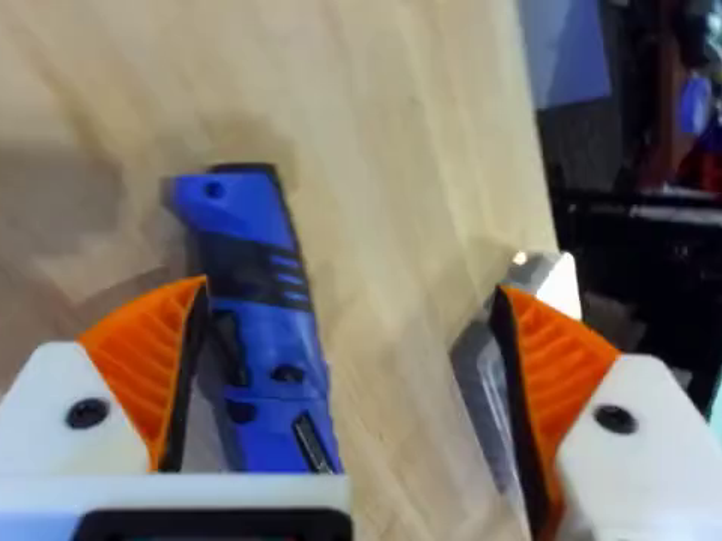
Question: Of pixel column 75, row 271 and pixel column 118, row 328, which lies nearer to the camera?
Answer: pixel column 118, row 328

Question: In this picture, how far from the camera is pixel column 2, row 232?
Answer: about 17.3 centimetres

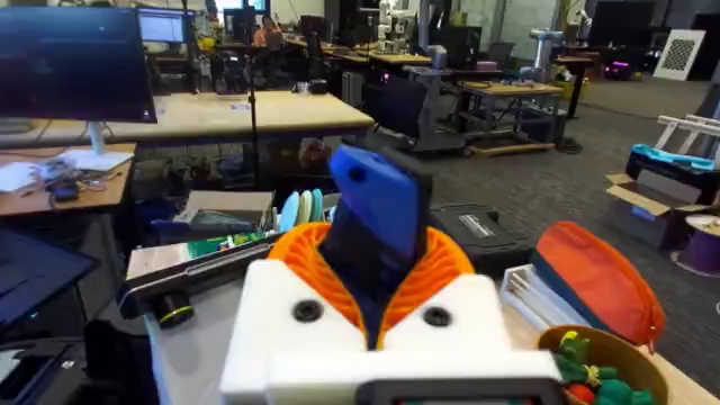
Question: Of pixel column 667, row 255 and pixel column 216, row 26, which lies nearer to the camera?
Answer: pixel column 667, row 255

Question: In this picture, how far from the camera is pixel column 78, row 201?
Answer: about 117.4 centimetres

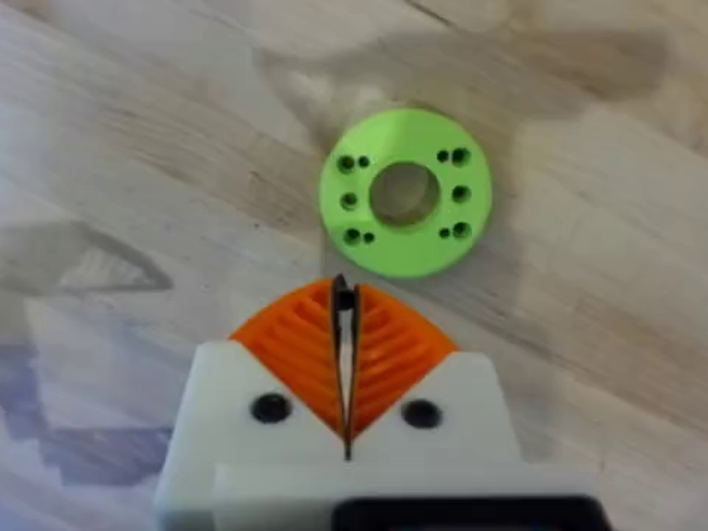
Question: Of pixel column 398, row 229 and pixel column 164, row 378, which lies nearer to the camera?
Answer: pixel column 398, row 229

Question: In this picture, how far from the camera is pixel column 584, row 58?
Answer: about 27.5 centimetres

